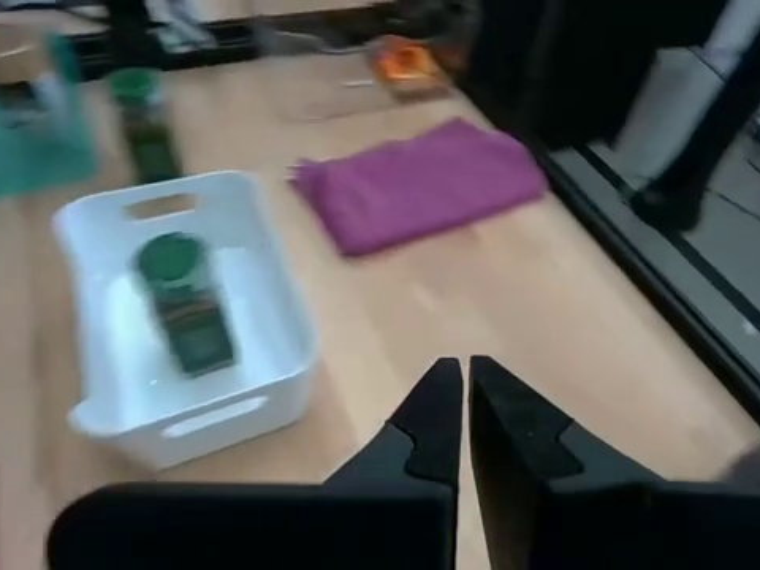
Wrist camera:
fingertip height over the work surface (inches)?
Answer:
10.3 inches.
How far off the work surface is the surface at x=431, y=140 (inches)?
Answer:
0.6 inches.
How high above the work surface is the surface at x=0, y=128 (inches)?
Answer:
2.0 inches.
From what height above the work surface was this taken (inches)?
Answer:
14.0 inches.
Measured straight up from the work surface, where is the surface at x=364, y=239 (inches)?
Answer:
0.6 inches.
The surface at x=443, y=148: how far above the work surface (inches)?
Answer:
0.7 inches.
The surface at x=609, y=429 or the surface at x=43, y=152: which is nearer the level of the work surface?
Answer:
The surface at x=609, y=429.
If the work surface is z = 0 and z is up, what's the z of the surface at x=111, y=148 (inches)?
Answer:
0.0 inches.
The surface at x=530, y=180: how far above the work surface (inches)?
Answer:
0.7 inches.
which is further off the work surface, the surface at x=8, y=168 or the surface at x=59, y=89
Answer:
The surface at x=59, y=89.
